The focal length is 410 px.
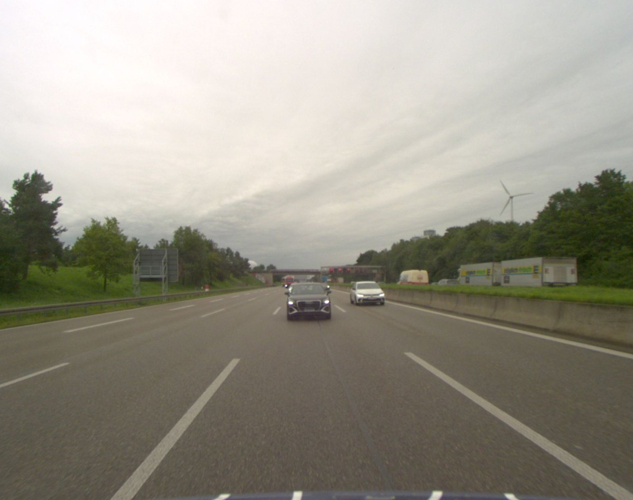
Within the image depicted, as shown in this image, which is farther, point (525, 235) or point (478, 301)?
point (525, 235)

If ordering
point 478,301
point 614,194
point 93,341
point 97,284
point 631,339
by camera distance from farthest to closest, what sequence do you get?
point 614,194, point 97,284, point 478,301, point 93,341, point 631,339

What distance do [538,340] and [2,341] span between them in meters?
16.2

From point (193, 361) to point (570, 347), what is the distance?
834 cm

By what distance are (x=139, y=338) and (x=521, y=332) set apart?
38.2 feet

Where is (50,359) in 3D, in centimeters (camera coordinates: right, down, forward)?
(-641, 262, 940)

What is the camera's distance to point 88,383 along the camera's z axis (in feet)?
22.6

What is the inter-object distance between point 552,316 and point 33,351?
14017 mm

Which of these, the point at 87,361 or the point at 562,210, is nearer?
the point at 87,361

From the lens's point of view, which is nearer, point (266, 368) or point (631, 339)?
point (266, 368)

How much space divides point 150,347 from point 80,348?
6.55 ft

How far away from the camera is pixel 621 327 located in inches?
346

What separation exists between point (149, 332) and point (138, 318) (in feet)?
23.9

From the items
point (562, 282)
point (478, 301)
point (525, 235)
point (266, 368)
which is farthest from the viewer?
point (525, 235)

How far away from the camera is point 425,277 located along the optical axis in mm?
41126

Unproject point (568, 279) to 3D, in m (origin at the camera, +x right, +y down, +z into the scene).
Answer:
(17.95, 2.22, 30.41)

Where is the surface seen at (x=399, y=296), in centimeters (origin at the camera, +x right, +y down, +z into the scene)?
(556, 333, 2845)

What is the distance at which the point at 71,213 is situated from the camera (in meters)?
42.5

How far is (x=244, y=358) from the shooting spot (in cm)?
879

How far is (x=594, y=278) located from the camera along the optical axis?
100ft

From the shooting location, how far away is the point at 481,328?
42.4 feet

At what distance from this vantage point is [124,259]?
1958 inches

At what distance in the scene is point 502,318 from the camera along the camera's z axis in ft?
45.0
